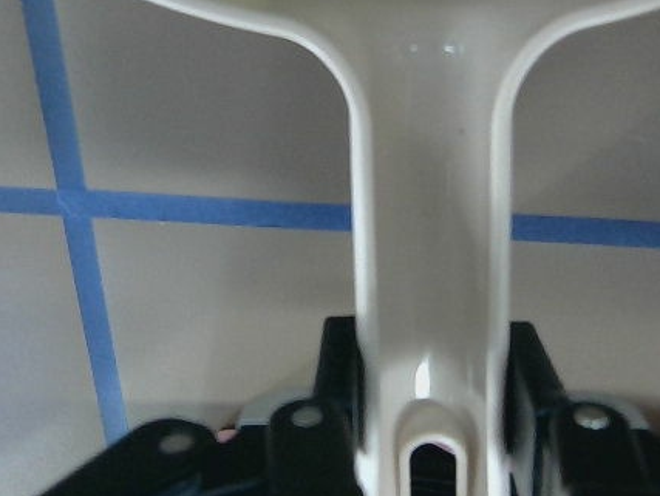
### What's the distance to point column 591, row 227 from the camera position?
approx. 21.9 centimetres

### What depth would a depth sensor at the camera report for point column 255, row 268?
approx. 23.8 centimetres

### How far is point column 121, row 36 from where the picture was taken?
approx. 20.8 centimetres

